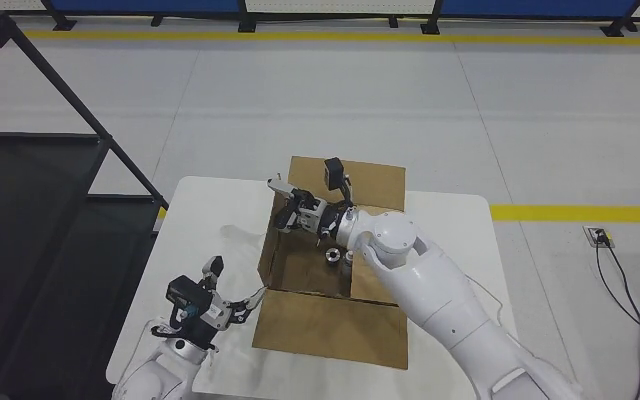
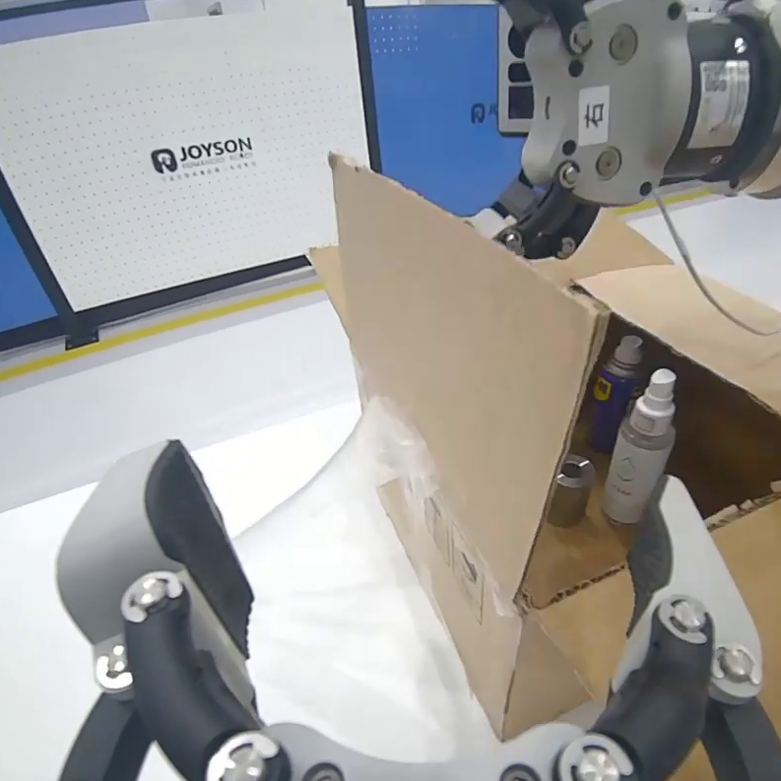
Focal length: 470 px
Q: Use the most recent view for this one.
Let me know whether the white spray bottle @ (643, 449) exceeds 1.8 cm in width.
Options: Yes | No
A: Yes
